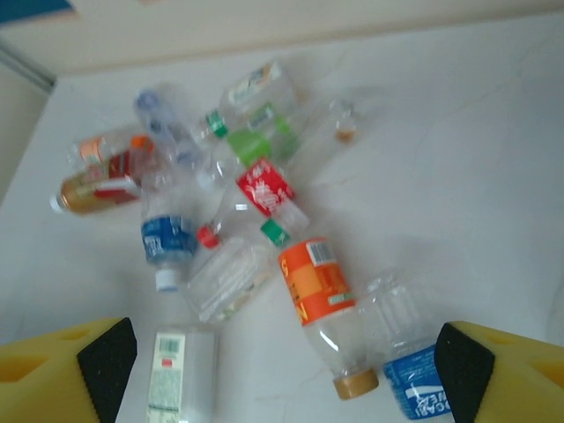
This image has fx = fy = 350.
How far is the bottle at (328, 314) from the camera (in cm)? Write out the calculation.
Real size ≈ 14.9 cm
Endpoints: (301, 241), (359, 395)
Size in pixels = √((359 − 301)² + (395 − 241)²) = 165 px
Depth = focal length × real size / size in pixels = 350 × 14.9 / 165 = 31.6 cm
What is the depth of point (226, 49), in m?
0.573
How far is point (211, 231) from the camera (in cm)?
42.1
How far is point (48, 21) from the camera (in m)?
0.604
